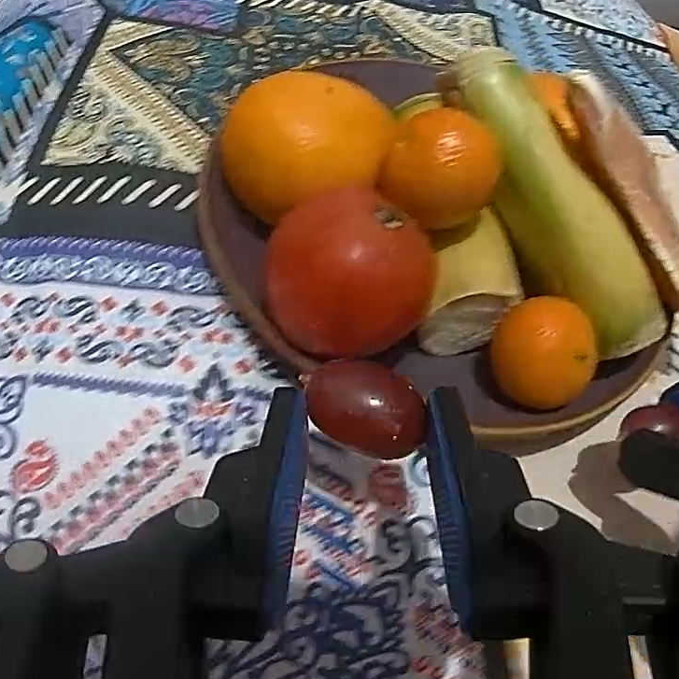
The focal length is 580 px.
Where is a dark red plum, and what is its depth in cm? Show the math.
Position in the image: (367, 419)
Edge pixels: (365, 360), (365, 454)
Span in the image = 454 - 360 = 94 px
Actual span ≈ 2.0 cm
Depth = focal length · actual span / span in the image = 580 · 2.0 / 94 = 12.3 cm
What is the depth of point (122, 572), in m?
0.06
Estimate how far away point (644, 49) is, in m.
0.41
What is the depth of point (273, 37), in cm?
30.2
